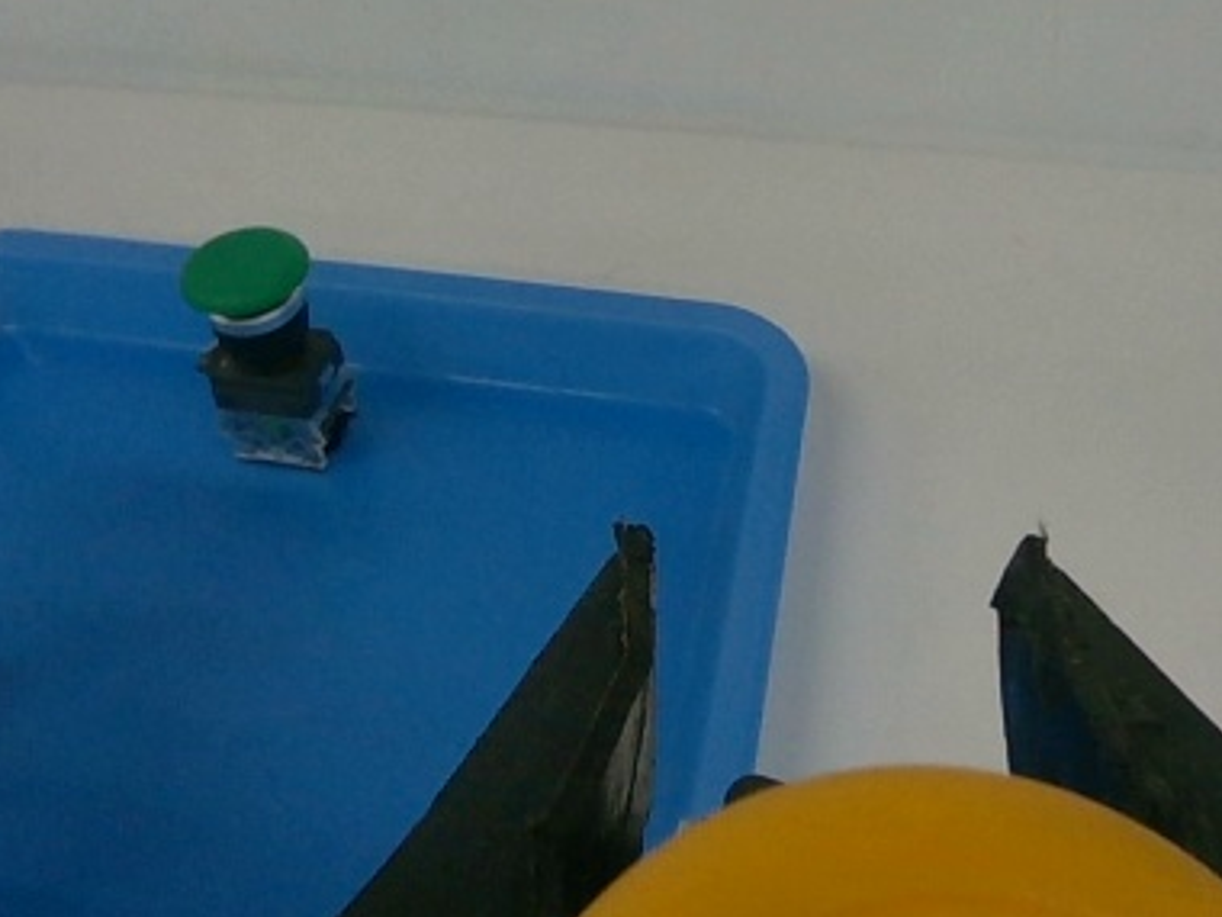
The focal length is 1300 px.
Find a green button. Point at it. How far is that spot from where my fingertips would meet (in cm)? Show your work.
Where the fingertips would meet: at (817, 602), depth ~ 10.1 cm
Green button: at (249, 271), depth ~ 37.7 cm
Ahead = object depth - fingertip depth = 37.7 - 10.1 = 27.6 cm
Right of the fingertips ~ -14.1 cm
Down from the fingertips ~ -3.4 cm
Straight-line distance = sqrt(ahead**2 + right**2 + down**2) = sqrt(27.6**2 + (-14.1)**2 + (-3.4)**2) = 31.2 cm
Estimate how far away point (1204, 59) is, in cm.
55.3
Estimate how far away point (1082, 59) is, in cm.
55.9
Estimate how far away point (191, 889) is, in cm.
31.4
